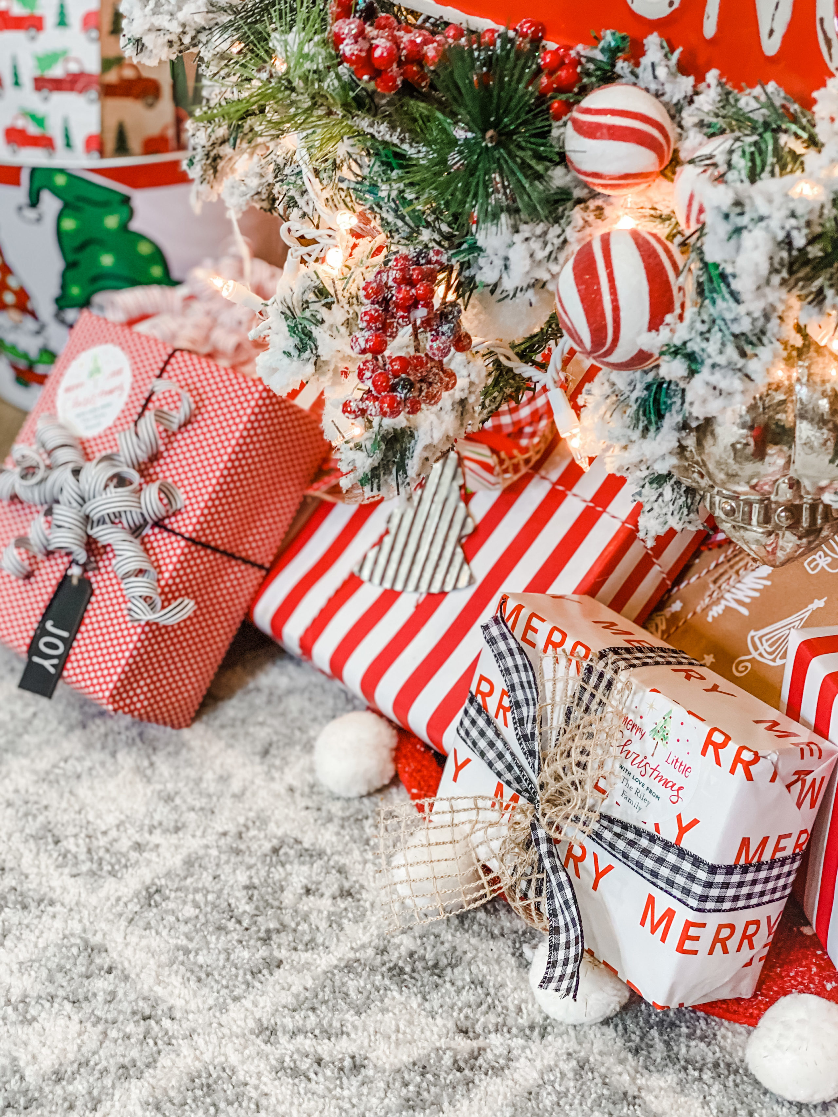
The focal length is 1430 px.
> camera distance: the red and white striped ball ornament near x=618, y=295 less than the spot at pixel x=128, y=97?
yes
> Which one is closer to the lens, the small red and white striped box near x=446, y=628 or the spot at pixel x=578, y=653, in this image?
spot at pixel x=578, y=653
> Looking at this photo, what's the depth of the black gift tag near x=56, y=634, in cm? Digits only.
97.4
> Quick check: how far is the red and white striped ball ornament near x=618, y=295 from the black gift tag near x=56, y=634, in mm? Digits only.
475
